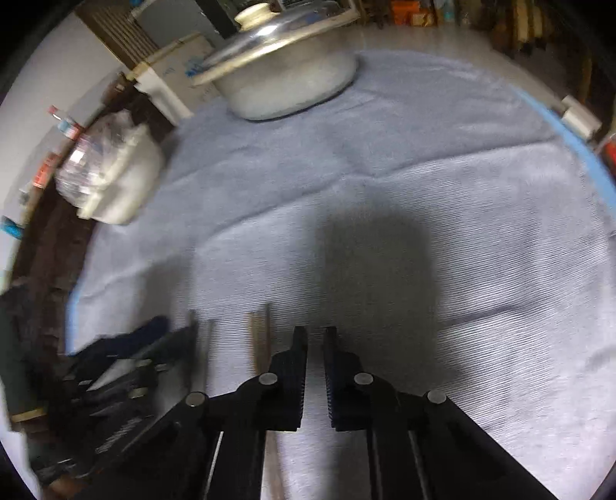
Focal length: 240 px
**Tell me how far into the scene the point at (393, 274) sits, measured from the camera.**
0.127m

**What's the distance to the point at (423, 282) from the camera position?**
0.119m

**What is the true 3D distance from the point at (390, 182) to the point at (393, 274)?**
0.067m

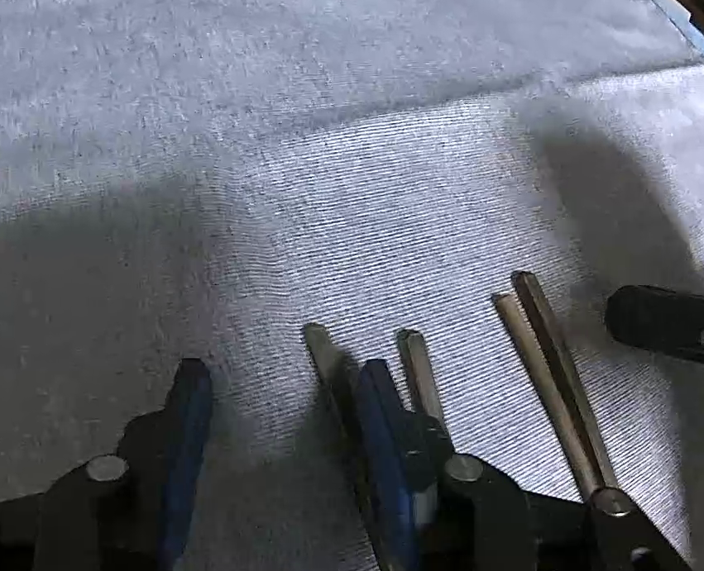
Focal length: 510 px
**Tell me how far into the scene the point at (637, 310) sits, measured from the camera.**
0.145m

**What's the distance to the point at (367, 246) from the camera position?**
0.154m

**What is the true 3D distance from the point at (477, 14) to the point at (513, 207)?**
0.122m

